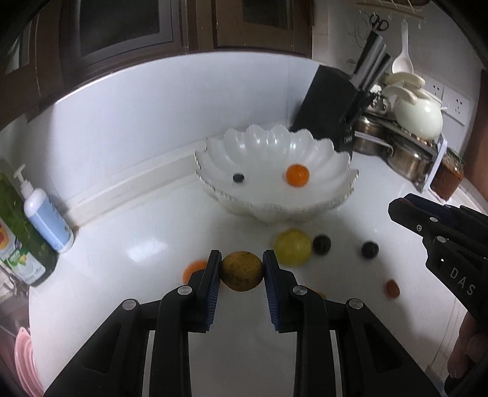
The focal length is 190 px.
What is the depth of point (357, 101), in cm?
27.9
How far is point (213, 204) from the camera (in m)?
0.32
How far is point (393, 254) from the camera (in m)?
0.23
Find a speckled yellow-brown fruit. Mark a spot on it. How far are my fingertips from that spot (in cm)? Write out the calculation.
Where the fingertips would meet: pixel (241, 256), depth ≈ 13.1 cm
Speckled yellow-brown fruit: pixel (242, 270), depth ≈ 10.4 cm
Forward = object depth - fingertip depth = 10.4 - 13.1 = -2.7 cm
Right of the fingertips ≈ 0.0 cm
Down from the fingertips ≈ 0.2 cm
Straight-line distance = sqrt(forward^2 + right^2 + down^2) = sqrt((-2.7)^2 + 0.0^2 + 0.2^2) = 2.7 cm
